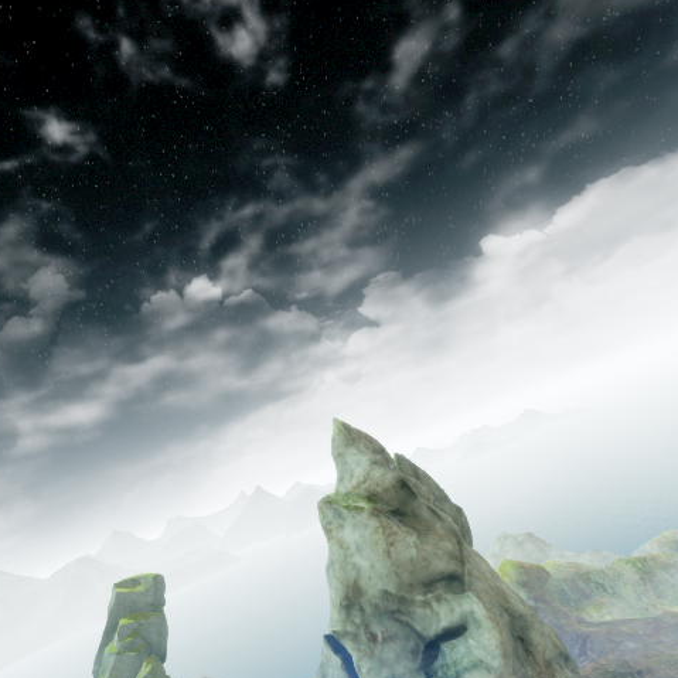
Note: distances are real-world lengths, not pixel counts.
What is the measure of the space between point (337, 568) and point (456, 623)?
10.1m

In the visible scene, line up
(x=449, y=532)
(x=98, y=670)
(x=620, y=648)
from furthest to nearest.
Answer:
(x=98, y=670), (x=620, y=648), (x=449, y=532)

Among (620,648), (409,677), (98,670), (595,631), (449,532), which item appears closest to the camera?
(409,677)

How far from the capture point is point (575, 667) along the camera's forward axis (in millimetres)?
38478

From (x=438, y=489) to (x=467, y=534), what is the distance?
546 cm

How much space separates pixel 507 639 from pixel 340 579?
43.3ft

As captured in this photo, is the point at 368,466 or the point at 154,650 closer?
the point at 368,466

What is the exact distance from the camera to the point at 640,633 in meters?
52.3

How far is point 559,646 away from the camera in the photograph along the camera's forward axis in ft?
125

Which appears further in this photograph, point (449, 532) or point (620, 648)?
point (620, 648)

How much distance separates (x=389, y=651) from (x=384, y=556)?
6869mm

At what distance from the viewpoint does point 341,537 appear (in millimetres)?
42330

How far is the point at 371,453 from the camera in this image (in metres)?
47.7

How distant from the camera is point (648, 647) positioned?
49273 mm

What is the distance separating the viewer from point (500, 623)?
119 feet

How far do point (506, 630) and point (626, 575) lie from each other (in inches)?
1368

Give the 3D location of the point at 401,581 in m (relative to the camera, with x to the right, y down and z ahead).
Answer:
(4.84, 20.42, 39.27)

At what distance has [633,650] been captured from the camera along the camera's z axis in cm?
4821

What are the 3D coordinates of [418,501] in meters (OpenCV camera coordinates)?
(6.91, 15.31, 43.18)

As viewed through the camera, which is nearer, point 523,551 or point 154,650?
point 154,650

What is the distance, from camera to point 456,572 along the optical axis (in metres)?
39.7

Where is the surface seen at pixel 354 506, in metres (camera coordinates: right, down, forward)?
(1.11, 15.76, 42.75)

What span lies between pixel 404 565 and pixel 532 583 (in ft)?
103
